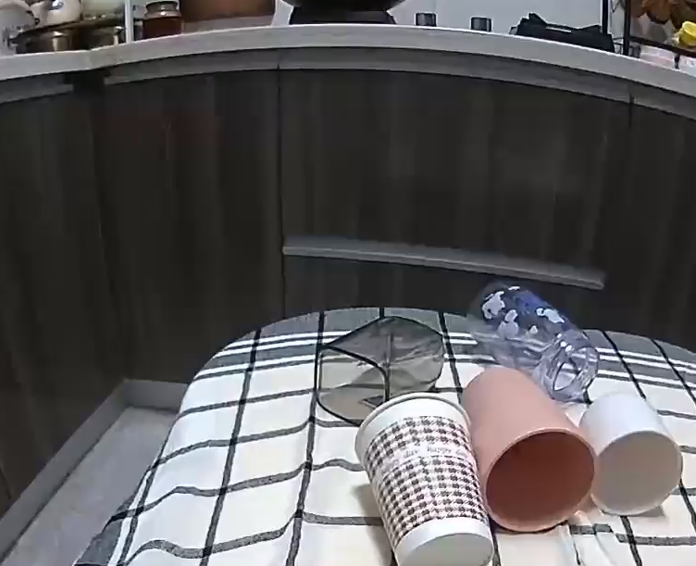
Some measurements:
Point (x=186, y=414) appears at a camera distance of 43 centimeters.
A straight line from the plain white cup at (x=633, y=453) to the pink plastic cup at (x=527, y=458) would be 7 centimeters long.
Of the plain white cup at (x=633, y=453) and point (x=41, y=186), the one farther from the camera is point (x=41, y=186).
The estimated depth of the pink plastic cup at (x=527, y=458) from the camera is 33 centimeters.
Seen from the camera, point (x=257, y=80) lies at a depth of 96 centimeters.
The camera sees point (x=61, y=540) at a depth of 86 centimeters.
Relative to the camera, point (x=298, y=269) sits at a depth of 107 centimeters.
